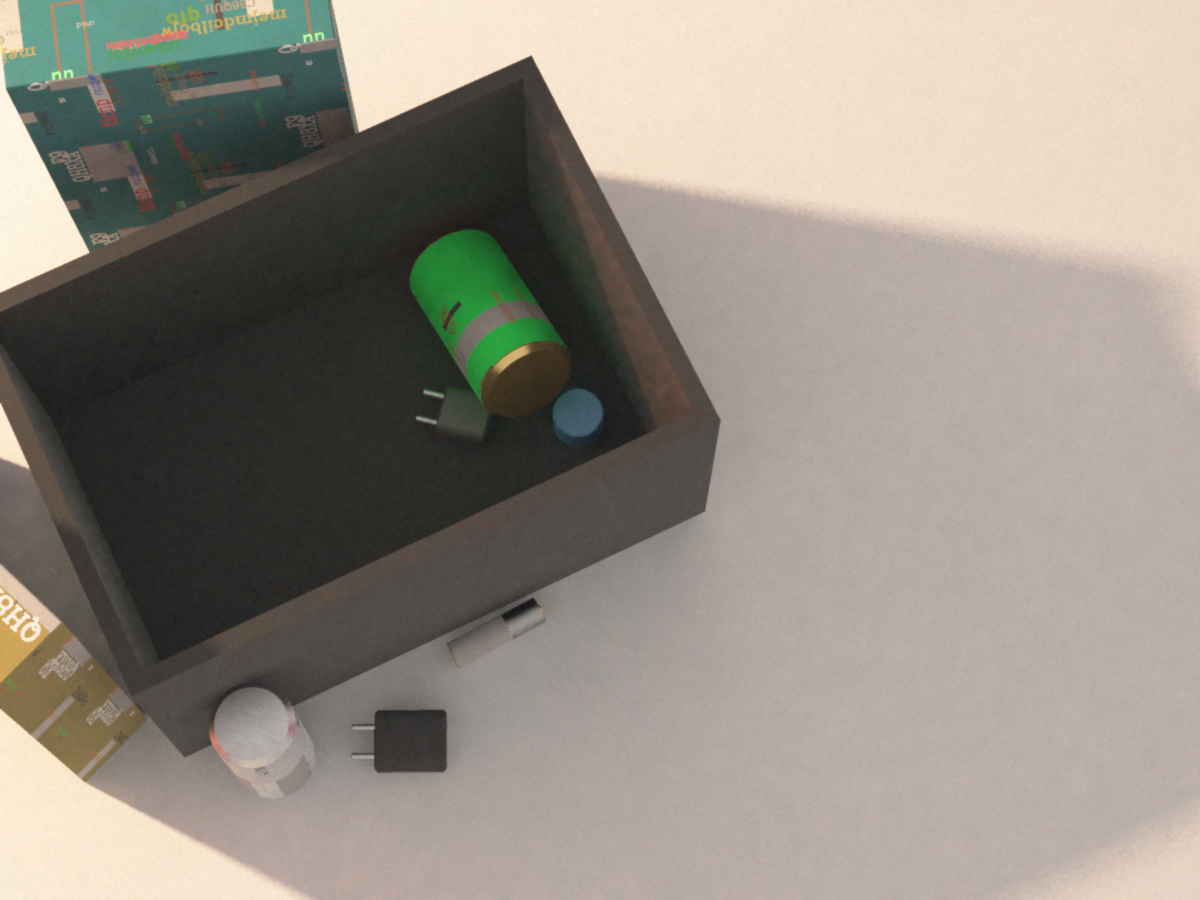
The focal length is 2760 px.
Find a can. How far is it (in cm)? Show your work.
Pixel: (262, 740)
Opposite edges: (225, 762), (298, 718)
Apparent size = √((298 − 225)² + (762 − 718)²) = 85 px
Physical size ≈ 5.1 cm
Depth = focal length × physical size ÷ apparent size = 2760 × 5.1 ÷ 85 = 165.6 cm
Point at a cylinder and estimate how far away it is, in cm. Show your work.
Pixel: (578, 417)
Opposite edges: (578, 389), (578, 446)
Apparent size = 446 − 389 = 57 px
Physical size ≈ 3.8 cm
Depth = focal length × physical size ÷ apparent size = 2760 × 3.8 ÷ 57 = 184.0 cm
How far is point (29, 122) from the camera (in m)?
1.672
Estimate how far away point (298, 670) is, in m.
1.727
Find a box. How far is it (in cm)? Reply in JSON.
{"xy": [170, 98], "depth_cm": 167.2}
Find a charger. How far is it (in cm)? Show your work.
Pixel: (407, 741)
Opposite edges: (399, 710), (399, 772)
Apparent size = 772 − 710 = 62 px
Physical size ≈ 4.0 cm
Depth = focal length × physical size ÷ apparent size = 2760 × 4.0 ÷ 62 = 178.1 cm
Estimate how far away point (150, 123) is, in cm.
170.3
